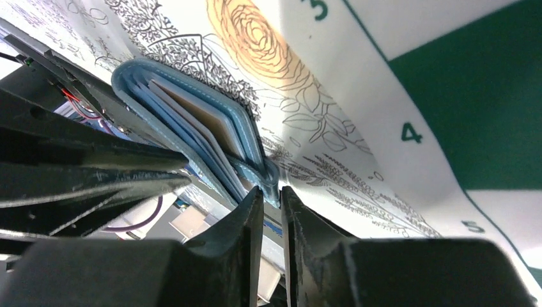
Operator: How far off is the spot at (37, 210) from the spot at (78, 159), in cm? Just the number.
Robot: 3.4
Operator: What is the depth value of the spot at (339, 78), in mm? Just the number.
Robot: 68
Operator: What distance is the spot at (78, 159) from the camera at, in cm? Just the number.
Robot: 14.8
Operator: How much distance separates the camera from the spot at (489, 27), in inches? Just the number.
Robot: 1.6
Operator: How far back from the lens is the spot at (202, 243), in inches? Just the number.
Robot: 2.9
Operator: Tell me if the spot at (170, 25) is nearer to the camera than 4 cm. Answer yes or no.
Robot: no
